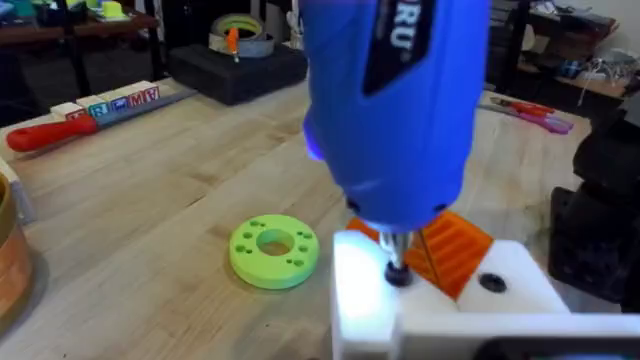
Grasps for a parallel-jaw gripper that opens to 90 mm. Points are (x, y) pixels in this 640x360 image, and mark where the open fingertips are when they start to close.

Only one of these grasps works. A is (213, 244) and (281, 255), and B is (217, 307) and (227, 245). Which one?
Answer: A

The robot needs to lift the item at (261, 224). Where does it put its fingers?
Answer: [[275, 254], [327, 257]]

